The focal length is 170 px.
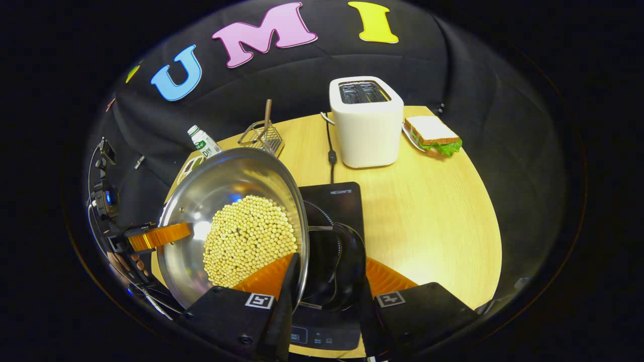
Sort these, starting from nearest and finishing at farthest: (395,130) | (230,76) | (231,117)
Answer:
1. (395,130)
2. (230,76)
3. (231,117)

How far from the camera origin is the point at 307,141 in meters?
0.466

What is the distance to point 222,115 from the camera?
63.3 centimetres

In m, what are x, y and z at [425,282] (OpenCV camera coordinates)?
(0.171, 0.186, 0.183)

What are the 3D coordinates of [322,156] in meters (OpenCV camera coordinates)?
(0.000, -0.083, 0.411)

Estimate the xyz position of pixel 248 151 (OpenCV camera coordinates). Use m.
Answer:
(-0.096, -0.049, 0.190)

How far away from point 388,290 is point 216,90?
0.892 metres

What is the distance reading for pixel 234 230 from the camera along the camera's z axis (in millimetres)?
218

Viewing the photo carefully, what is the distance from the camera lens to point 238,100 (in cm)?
58.3

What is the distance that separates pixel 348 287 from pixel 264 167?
17.4 centimetres

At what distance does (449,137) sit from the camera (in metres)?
0.280

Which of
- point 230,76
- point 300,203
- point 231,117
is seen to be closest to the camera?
point 300,203

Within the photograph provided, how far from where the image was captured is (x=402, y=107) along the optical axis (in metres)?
0.220

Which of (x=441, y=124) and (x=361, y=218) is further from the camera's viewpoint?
(x=441, y=124)

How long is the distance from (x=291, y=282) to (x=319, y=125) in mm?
507

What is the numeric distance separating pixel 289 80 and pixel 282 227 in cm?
66.5

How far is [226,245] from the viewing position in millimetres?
207

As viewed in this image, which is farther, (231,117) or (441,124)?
(231,117)

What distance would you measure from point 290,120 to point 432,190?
0.548 meters

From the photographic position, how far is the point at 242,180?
0.231 metres

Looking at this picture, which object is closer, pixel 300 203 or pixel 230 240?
pixel 300 203

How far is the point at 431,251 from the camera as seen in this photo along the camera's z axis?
212mm

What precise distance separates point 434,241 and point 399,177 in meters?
0.169
